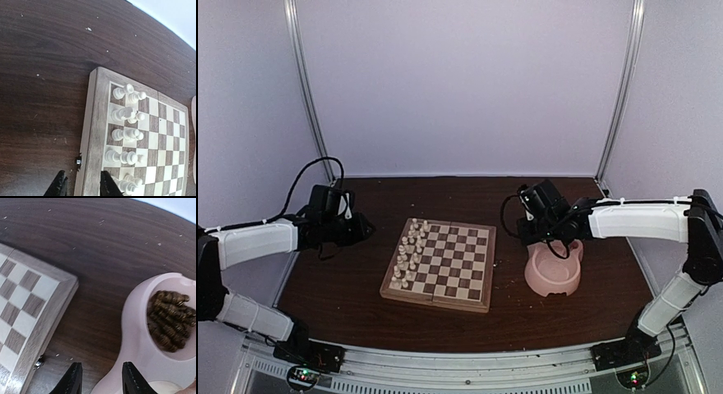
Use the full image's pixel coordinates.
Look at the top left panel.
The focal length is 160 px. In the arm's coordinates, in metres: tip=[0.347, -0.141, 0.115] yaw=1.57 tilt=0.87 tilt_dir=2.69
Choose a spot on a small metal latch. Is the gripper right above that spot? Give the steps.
Small metal latch: at (78, 161)
Going straight down, the gripper lands at: (45, 162)
Gap right in the image ≈ 0.045 m
Gap up in the image ≈ 0.003 m
Image right, in the arm's axes = (cos(yaw), sin(yaw)) = (cos(1.57), sin(1.57)) = (0.001, 1.000)
Image up, in the arm's axes = (-sin(yaw), cos(yaw)) = (-1.000, 0.001)
Move = gap right × image right + gap up × image up = 0.045 × (0.001, 1.000) + 0.003 × (-1.000, 0.001) = (-0.003, 0.045) m
Goal = tip + move = (0.347, -0.141) + (-0.003, 0.045) = (0.344, -0.096) m
Distance to move = √((-0.003)² + 0.045²) = 0.045 m
Lined up (within 0.02 m)? 0.045 ≥ 0.02, so no
